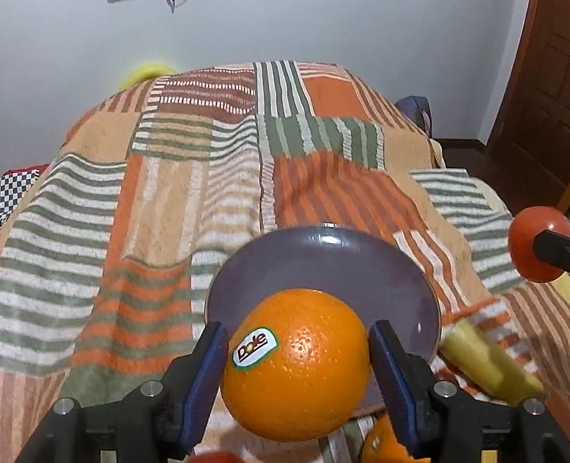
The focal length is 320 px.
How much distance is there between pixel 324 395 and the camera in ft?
0.309

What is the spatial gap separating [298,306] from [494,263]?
0.311 metres

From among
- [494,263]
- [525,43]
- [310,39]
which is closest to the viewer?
[494,263]

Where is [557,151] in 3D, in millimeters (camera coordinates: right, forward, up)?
(1626, 1325, 514)

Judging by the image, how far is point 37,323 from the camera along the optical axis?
8.51 inches

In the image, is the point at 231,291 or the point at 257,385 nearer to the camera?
the point at 257,385

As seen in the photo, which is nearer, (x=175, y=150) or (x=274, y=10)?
(x=175, y=150)

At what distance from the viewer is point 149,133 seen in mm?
423

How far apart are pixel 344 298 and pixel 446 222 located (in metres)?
0.178

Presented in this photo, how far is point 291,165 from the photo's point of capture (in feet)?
1.374

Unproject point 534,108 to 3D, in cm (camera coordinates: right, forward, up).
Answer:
(155.0, 141.1, 80.8)

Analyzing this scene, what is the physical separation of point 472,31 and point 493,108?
24.91 inches

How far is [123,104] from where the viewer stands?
453mm

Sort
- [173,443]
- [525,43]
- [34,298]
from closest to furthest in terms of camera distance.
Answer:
[173,443], [34,298], [525,43]

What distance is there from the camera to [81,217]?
0.312 metres

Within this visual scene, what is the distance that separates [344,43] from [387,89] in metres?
0.376

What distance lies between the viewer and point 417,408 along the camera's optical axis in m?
0.066

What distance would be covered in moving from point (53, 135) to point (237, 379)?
58.01 inches

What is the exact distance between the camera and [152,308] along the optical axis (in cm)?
25.4

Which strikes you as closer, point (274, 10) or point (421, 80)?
point (274, 10)

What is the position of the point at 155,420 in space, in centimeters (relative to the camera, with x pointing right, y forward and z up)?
(-3.4, 6.6, -4.8)

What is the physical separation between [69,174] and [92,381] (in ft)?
0.878

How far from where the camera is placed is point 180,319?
240 mm
